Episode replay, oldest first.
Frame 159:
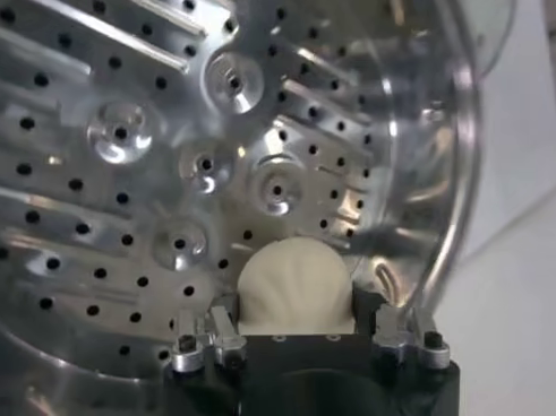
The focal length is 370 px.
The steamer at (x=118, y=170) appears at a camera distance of 0.21 m.
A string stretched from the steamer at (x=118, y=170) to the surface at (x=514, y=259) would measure 0.54 m.
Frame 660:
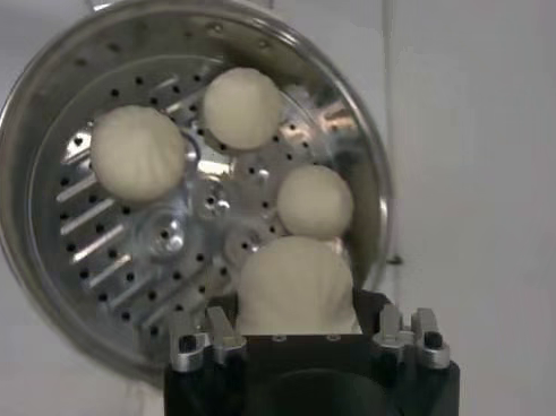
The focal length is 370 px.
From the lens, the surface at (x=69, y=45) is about 0.26 m away.
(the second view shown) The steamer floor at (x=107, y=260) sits 0.30 m from the camera.
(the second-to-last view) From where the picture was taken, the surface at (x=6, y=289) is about 0.19 m away.
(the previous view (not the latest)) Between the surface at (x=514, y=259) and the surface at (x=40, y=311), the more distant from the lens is the surface at (x=514, y=259).
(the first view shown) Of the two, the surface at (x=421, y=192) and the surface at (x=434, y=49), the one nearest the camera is the surface at (x=434, y=49).
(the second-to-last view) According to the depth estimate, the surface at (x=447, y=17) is 0.20 m from the camera.
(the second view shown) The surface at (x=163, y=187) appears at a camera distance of 0.30 m.
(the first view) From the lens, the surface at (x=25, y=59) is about 0.18 m away.
